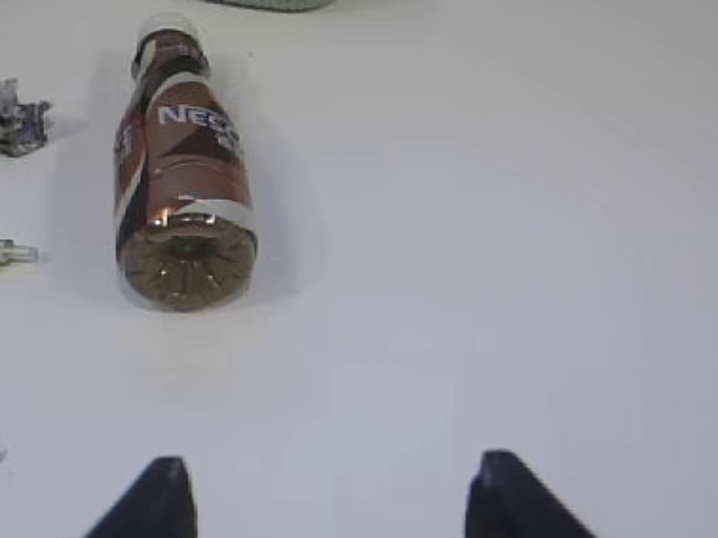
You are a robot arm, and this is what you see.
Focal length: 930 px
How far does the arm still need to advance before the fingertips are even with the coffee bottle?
Close to 0.244 m.
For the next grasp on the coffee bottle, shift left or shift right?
I'm going with left.
